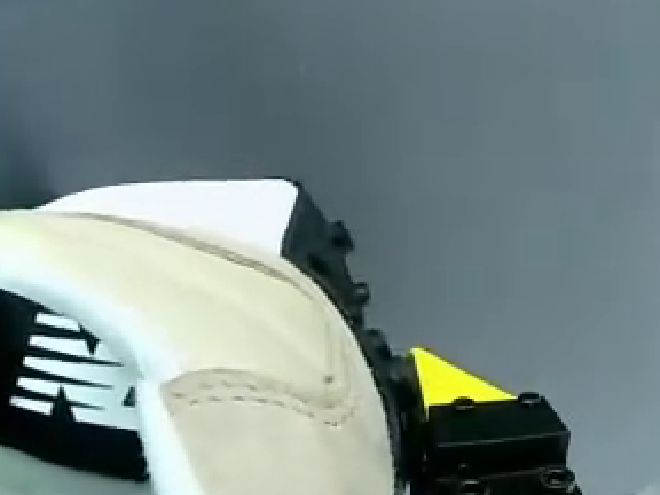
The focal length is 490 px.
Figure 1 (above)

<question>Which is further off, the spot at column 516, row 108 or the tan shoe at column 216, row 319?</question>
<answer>the spot at column 516, row 108</answer>
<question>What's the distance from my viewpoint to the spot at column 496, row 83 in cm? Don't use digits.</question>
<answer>thirty-six centimetres</answer>
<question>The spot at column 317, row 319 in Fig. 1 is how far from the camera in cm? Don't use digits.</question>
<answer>nine centimetres</answer>
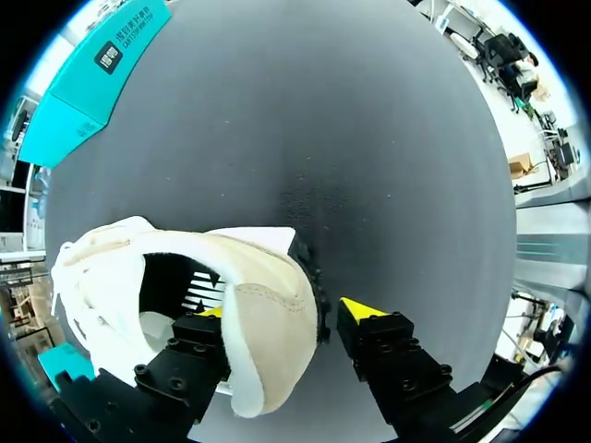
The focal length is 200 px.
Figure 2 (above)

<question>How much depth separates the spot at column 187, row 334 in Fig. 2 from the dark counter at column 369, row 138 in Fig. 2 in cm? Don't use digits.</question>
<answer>nine centimetres</answer>
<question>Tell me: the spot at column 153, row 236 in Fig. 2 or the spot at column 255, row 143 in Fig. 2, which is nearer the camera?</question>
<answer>the spot at column 153, row 236 in Fig. 2</answer>
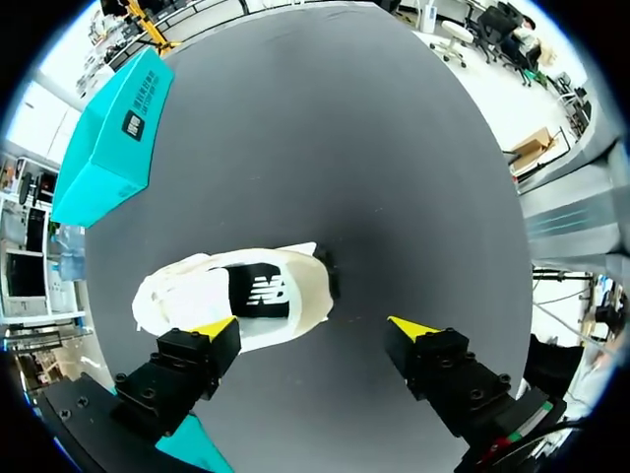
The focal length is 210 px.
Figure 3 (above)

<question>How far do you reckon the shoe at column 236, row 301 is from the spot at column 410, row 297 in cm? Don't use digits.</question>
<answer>twenty-one centimetres</answer>
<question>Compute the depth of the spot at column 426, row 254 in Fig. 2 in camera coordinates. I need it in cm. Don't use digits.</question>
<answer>sixteen centimetres</answer>
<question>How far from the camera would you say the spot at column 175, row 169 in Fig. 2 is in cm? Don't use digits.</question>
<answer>sixteen centimetres</answer>
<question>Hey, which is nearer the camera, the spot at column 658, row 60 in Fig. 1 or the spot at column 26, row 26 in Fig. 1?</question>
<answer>the spot at column 26, row 26 in Fig. 1</answer>
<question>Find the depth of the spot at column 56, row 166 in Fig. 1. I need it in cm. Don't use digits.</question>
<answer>thirty-three centimetres</answer>
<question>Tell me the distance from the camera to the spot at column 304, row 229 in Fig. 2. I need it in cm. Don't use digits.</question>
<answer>sixteen centimetres</answer>
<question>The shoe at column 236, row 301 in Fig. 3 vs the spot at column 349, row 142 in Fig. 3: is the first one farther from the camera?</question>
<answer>no</answer>
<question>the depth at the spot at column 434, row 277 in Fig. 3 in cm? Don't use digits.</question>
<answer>twenty-four centimetres</answer>
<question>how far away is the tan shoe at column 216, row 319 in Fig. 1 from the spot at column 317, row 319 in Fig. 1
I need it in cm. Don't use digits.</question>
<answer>two centimetres</answer>
